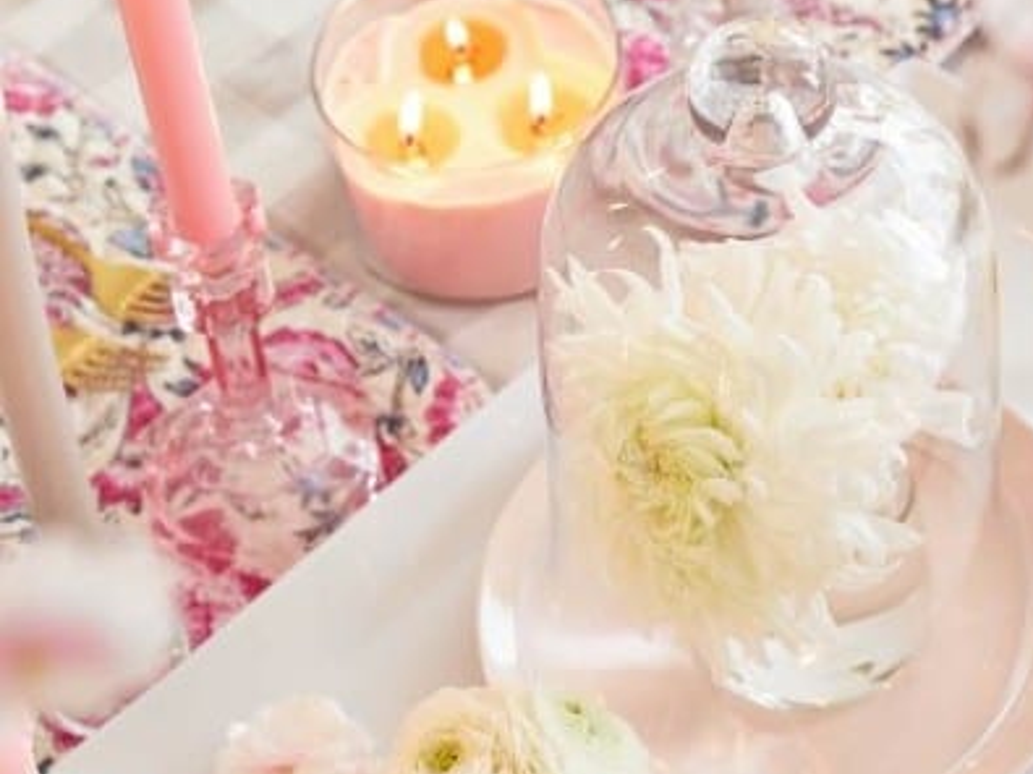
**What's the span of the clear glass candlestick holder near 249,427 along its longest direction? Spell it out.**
thirteen centimetres

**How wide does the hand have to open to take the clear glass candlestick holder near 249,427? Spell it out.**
seven centimetres

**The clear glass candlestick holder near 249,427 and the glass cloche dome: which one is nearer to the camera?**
the glass cloche dome

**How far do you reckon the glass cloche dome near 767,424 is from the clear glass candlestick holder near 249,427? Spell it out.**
twenty-seven centimetres

